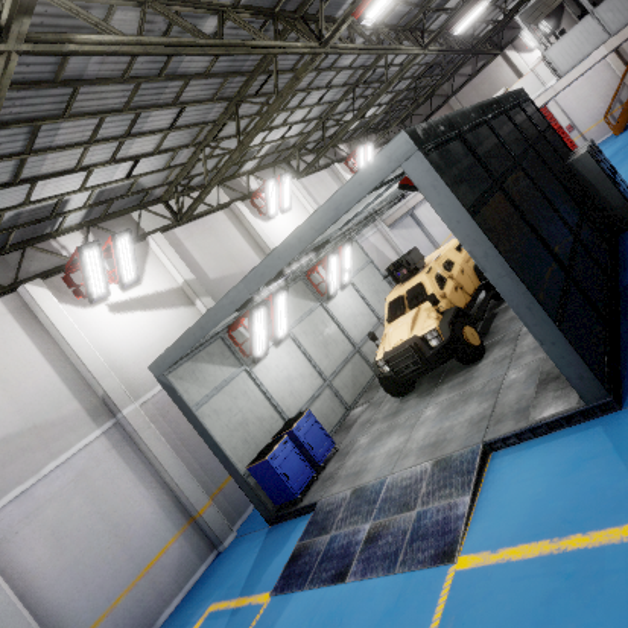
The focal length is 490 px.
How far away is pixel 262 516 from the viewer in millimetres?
11439

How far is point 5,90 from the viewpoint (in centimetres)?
605

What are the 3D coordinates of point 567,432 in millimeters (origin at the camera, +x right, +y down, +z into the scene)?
(3426, 1564, 6615)

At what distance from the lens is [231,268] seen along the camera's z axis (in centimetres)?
1677

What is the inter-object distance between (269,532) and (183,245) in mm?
9102

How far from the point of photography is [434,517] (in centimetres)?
700

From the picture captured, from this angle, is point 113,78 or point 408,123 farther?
point 408,123

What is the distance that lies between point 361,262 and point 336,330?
378cm

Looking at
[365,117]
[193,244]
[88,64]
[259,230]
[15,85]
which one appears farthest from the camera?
[365,117]

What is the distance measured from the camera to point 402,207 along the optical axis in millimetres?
23666

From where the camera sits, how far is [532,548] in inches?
212

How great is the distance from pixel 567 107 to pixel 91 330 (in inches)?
1145

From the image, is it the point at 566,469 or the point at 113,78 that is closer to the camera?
the point at 566,469

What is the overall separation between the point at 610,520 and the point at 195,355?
357 inches

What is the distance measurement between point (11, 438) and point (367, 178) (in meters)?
9.30

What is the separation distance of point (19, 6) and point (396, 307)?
30.4 feet

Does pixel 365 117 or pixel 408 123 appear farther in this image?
pixel 408 123

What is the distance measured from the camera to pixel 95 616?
1029cm

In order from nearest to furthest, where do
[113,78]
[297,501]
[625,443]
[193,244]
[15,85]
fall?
[625,443] → [15,85] → [113,78] → [297,501] → [193,244]

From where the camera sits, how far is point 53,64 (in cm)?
783

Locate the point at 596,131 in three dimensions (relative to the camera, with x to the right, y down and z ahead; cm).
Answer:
(1699, -1101, 2787)

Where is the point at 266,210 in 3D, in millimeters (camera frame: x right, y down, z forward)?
(-1832, -4140, 18911)

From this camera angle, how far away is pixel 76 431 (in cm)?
1151
